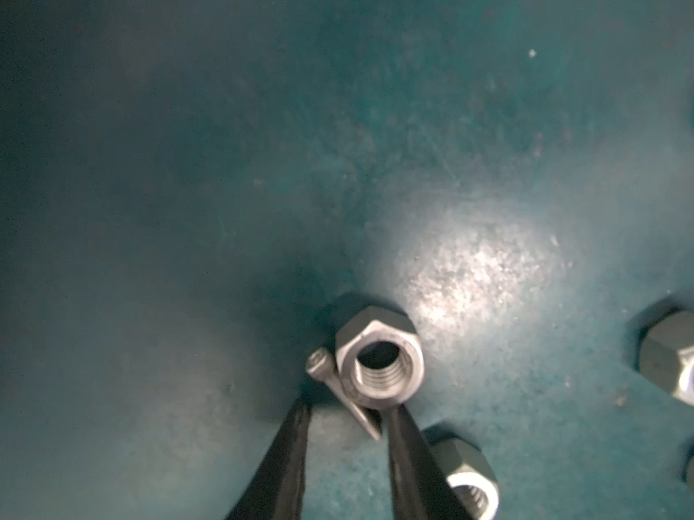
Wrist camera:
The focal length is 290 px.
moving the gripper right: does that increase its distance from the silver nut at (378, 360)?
No
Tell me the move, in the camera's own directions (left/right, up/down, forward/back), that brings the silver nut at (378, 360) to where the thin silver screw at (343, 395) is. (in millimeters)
11 left, then 10 down, then 1 back
